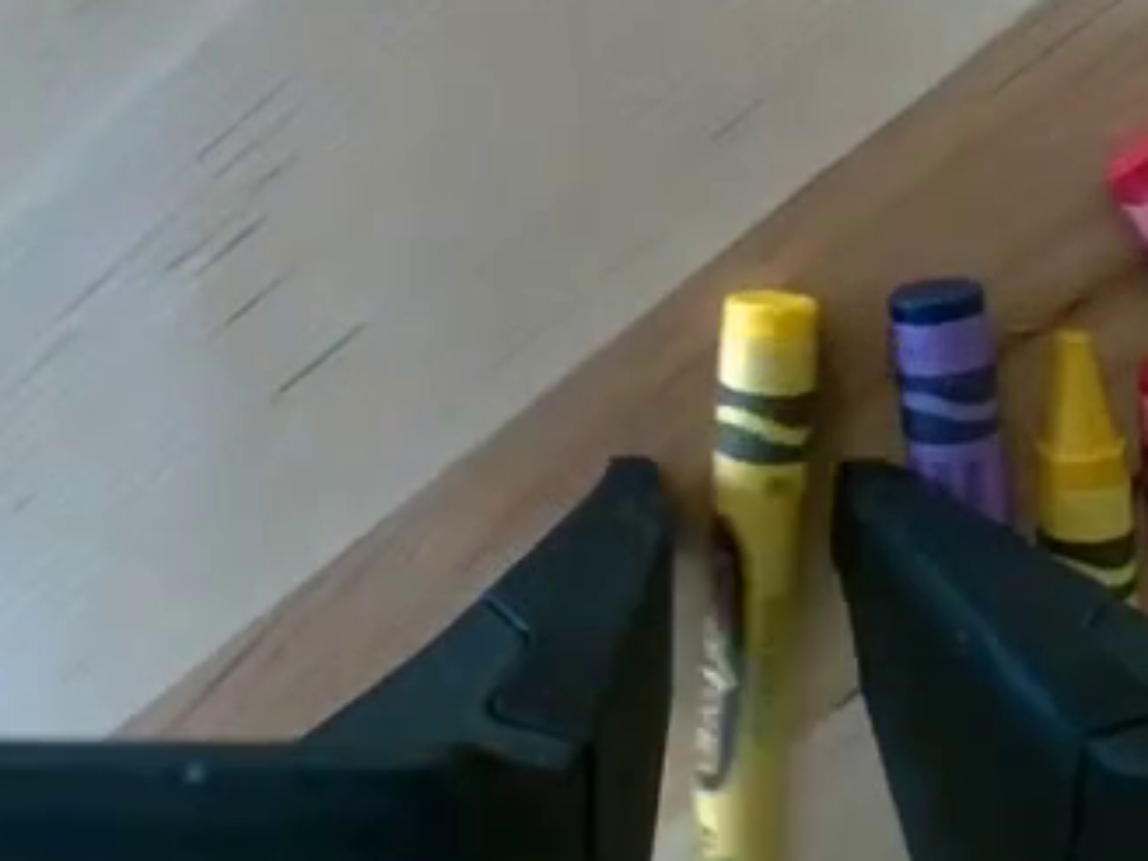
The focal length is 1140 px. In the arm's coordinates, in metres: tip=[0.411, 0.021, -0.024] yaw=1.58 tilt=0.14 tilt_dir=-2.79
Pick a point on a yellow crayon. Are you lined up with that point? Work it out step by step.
Yellow crayon: pixel (761, 519)
Going straight down, the gripper lands at: (774, 514)
Offset right in the picture ≈ -0.002 m
Offset up in the picture ≈ 0.005 m
Picture right, in the arm's axes = (cos(yaw), sin(yaw)) = (cos(1.58), sin(1.58)) = (-0.009, 1.000)
Picture up, in the arm's axes = (-sin(yaw), cos(yaw)) = (-1.000, -0.009)
Move = offset right × picture right + offset up × picture up = -0.002 × (-0.009, 1.000) + 0.005 × (-1.000, -0.009) = (-0.005, -0.002) m
New position = tip + move = (0.411, 0.021) + (-0.005, -0.002) = (0.406, 0.019) m
Distance to move = √((-0.005)² + (-0.002)²) = 0.005 m
Lined up (within 0.02 m)? 0.005 < 0.02, so yes
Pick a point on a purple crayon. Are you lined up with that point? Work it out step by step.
Purple crayon: pixel (946, 379)
Going straight down, the gripper lands at: (774, 514)
Offset right in the picture ≈ 0.012 m
Offset up in the picture ≈ 0.018 m
Picture right, in the arm's axes = (cos(yaw), sin(yaw)) = (cos(1.58), sin(1.58)) = (-0.009, 1.000)
Picture up, in the arm's axes = (-sin(yaw), cos(yaw)) = (-1.000, -0.009)
Move = offset right × picture right + offset up × picture up = 0.012 × (-0.009, 1.000) + 0.018 × (-1.000, -0.009) = (-0.018, 0.012) m
New position = tip + move = (0.411, 0.021) + (-0.018, 0.012) = (0.393, 0.033) m
Distance to move = √((-0.018)² + 0.012²) = 0.022 m
Lined up (within 0.02 m)? 0.022 ≥ 0.02, so no
